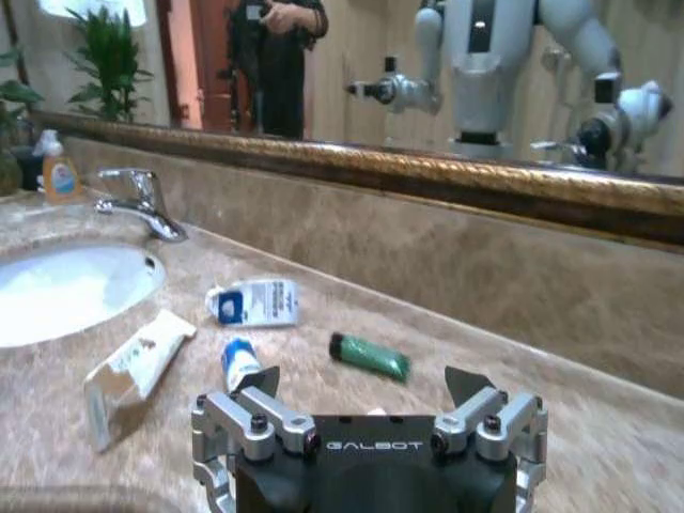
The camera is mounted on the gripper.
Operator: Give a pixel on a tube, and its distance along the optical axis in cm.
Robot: <242, 363>, 38 centimeters
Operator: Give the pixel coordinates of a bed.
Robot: I can't see the bed here.
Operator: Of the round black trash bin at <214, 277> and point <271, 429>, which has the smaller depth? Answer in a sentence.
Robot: I can't tell, because I don't see any round black trash bin.
